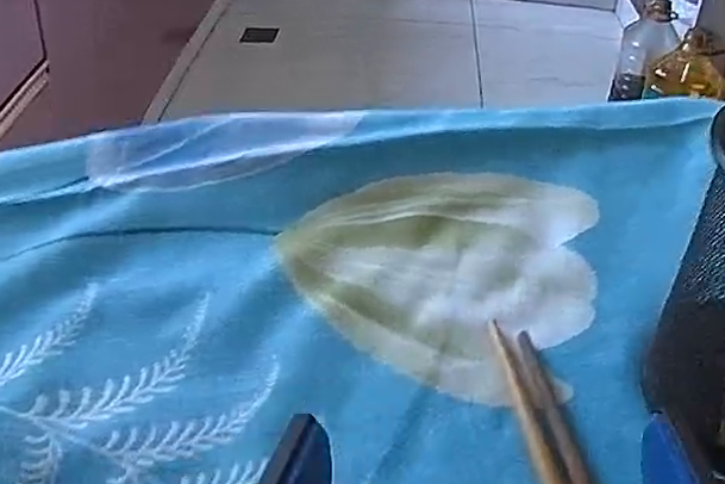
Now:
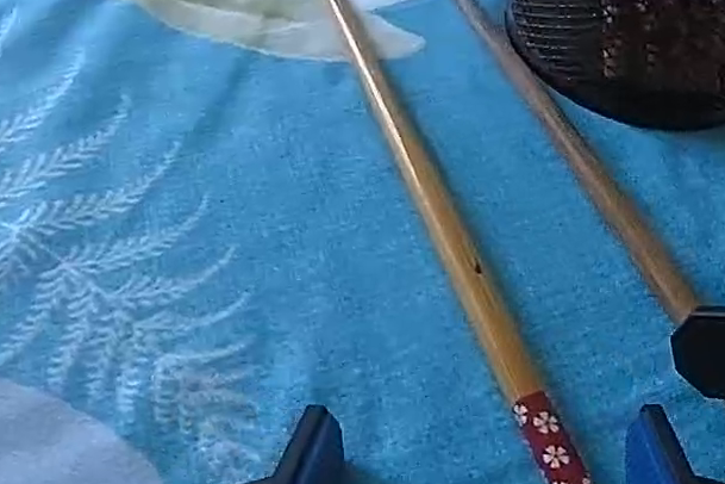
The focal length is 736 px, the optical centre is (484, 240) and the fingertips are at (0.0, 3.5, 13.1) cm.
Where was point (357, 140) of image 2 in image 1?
out of view
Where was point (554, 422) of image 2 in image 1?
out of view
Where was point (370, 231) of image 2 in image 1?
out of view
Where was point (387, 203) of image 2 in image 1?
out of view
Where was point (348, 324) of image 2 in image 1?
out of view
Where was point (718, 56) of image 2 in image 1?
out of view
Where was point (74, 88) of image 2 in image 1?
[272, 399]
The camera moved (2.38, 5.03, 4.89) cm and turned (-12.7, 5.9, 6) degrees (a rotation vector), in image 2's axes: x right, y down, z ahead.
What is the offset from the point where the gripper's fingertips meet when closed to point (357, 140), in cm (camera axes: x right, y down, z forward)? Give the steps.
Same point in image 1: out of view, so can't triangulate
Depth ≈ 17.6 cm
Right of the camera = (x - centre x) * depth / focal length = (357 - 484) * 17.6 / 736 = -3.0 cm
Down from the camera = (y - centre y) * depth / focal length = (140 - 240) * 17.6 / 736 = -2.4 cm
From the fingertips = (right, down, depth) - fingertips = (-3.0, -2.4, 17.6) - (0.0, 3.5, 13.1) = (-3.0, -5.9, 4.5) cm
Between the fingers? no
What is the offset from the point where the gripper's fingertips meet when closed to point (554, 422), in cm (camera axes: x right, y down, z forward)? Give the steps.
Same point in image 1: out of view, so can't triangulate
Depth ≈ 13.1 cm
Right of the camera = (x - centre x) * depth / focal length = (554 - 484) * 13.1 / 736 = 1.2 cm
Down from the camera = (y - centre y) * depth / focal length = (422 - 240) * 13.1 / 736 = 3.2 cm
From the fingertips = (right, down, depth) - fingertips = (1.2, 3.2, 13.1) - (0.0, 3.5, 13.1) = (1.2, -0.3, 0.0) cm
Between the fingers? yes
